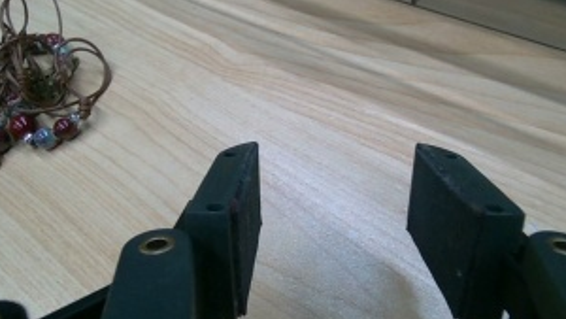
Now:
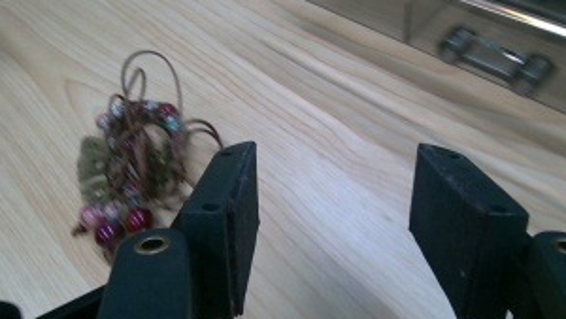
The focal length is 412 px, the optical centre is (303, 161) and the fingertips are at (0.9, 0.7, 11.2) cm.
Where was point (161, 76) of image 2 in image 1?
[43, 6]
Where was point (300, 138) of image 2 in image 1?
[181, 54]
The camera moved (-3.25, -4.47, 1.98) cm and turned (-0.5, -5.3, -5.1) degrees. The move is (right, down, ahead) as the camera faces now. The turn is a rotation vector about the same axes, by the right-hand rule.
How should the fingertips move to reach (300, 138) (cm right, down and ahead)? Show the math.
Same point in image 1: (181, 54)
Lens distortion: small
With the camera's turn undone = (181, 54) rotated by (0.5, 5.3, 5.1) degrees = (231, 44)
Shift in y = 44 - 138 = -94 px
Pixels from centre = 44 - 161 = -117 px
Depth = (focal length * move down - pixels from centre * move ahead) / shift = (412 * (-4.47) - (-117) * 1.98) / (-94) = (-1841.64 - (-231.66)) / (-94) = -1609.98 / (-94) = 17.1 cm
Right of the camera = (x - centre x) * depth / focal length = (300 - 303) * 17.1 / 412 = -0.1 cm
Down from the camera = (y - centre y) * depth / focal length = (138 - 161) * 17.1 / 412 = -1.0 cm
Offset = (right, down, depth) - fingertips = (-0.1, -1.0, 17.1) - (0.9, 0.7, 11.2) = (-1.0, -1.7, 5.9) cm
Between the fingers? no
